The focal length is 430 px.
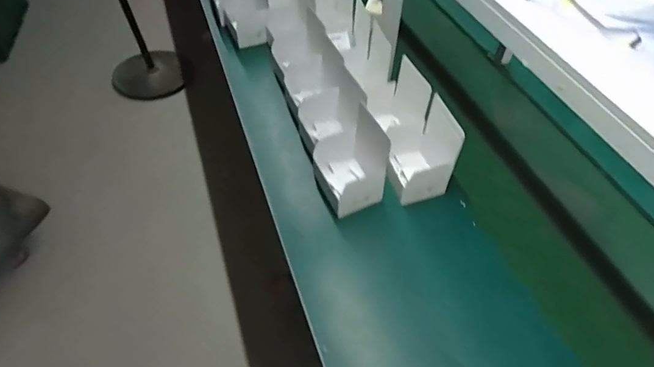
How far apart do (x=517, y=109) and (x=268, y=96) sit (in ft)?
2.509

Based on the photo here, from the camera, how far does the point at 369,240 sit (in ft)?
3.166

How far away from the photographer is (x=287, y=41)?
4.101 ft

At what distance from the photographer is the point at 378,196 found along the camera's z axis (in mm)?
992

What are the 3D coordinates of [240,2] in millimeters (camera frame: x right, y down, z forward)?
(-285, -602, 1413)

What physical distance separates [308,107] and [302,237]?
362 mm

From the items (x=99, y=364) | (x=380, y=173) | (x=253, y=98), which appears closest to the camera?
(x=380, y=173)

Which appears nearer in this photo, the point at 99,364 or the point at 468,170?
the point at 468,170

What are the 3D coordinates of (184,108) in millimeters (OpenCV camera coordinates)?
(-844, -452, 2591)

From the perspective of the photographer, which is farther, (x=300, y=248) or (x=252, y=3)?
(x=252, y=3)

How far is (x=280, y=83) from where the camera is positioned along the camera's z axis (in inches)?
49.45

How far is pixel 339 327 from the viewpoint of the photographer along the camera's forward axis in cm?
83.3

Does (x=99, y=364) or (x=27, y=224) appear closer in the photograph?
(x=27, y=224)

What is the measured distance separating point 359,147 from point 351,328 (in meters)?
0.417

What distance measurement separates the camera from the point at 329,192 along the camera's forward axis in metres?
1.033

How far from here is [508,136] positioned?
1267 millimetres

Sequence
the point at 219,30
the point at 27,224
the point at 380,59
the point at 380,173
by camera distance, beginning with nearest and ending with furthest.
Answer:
the point at 380,173, the point at 380,59, the point at 219,30, the point at 27,224

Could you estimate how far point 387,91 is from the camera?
1150 mm

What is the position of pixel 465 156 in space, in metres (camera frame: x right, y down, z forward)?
(0.342, -0.066, 1.030)

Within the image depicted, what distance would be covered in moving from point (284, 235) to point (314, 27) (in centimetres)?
60.1

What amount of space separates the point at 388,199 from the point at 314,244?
20.3cm

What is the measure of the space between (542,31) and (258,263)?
2.708 feet

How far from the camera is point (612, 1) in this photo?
0.712 meters
